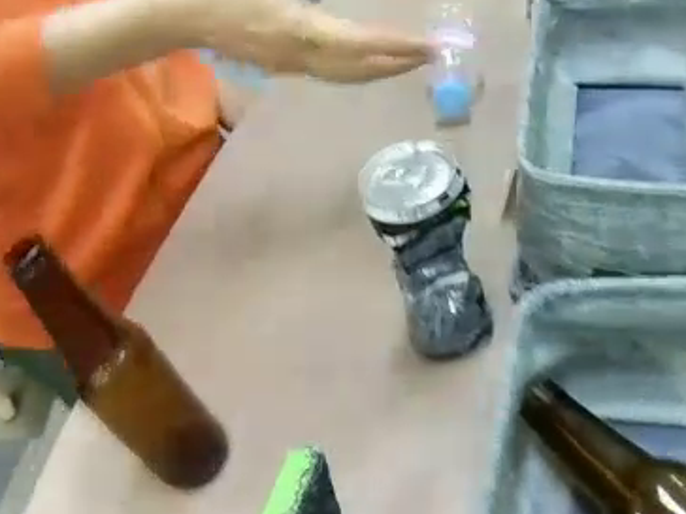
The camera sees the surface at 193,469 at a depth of 39.9 centimetres.
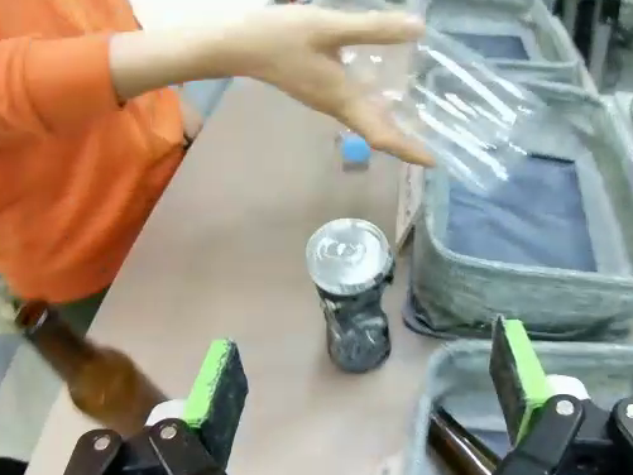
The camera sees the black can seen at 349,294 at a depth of 28.9 centimetres.
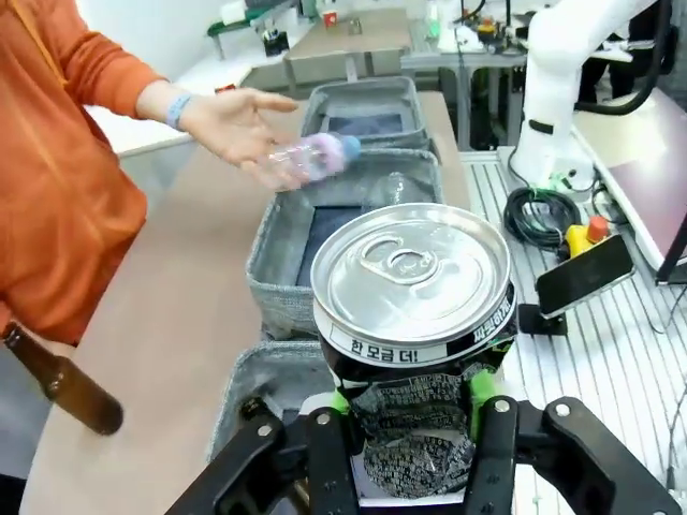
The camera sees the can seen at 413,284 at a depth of 10.4 centimetres.
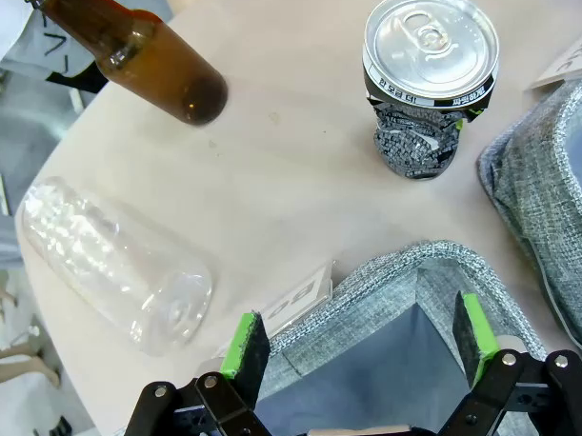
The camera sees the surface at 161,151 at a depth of 30.4 centimetres.
